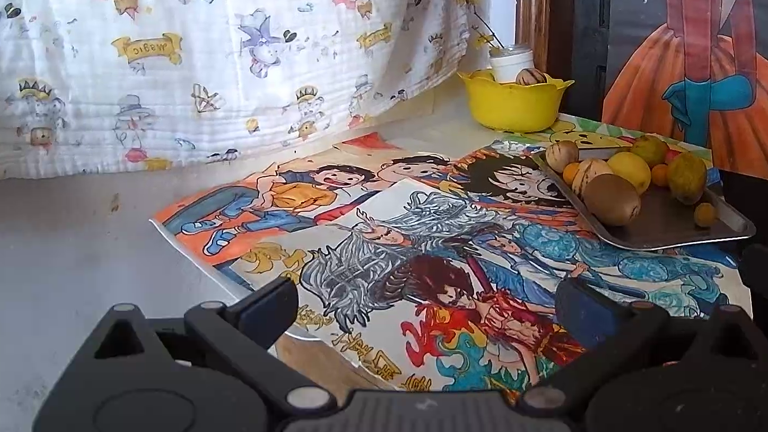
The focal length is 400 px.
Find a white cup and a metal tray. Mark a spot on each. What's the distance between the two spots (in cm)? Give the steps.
White cup: pixel (512, 59), depth ~ 66.9 cm
Metal tray: pixel (666, 223), depth ~ 37.5 cm
Difference in the image plane ~ 27.9 cm
Depth difference = 66.9 - 37.5 = 29.4 cm
Total distance = sqrt(difference in the image plane**2 + depth difference**2) = sqrt(27.9**2 + 29.4**2) = 40.5 cm
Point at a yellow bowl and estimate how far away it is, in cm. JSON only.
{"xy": [500, 105], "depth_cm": 67.7}
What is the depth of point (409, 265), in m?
0.293
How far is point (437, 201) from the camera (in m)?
0.420
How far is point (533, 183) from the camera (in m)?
0.492
